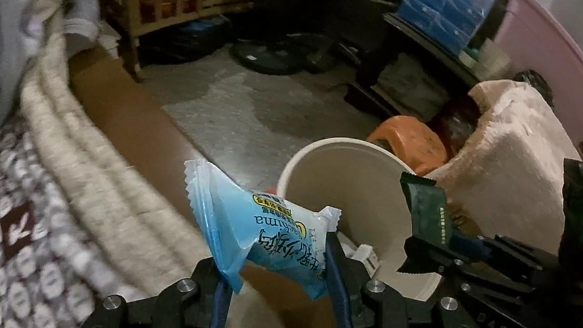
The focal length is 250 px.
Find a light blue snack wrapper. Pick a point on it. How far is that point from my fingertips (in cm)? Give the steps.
Where the fingertips would meet: pixel (278, 244), depth ~ 13.1 cm
Light blue snack wrapper: pixel (280, 235), depth ~ 9.2 cm
Ahead = object depth - fingertip depth = 9.2 - 13.1 = -3.9 cm
Right of the fingertips ~ 0.0 cm
Down from the fingertips ~ -1.4 cm
Distance = sqrt(ahead**2 + right**2 + down**2) = sqrt((-3.9)**2 + 0.0**2 + (-1.4)**2) = 4.1 cm
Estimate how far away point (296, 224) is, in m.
0.101
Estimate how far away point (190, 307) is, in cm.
7.0
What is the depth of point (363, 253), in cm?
42.7
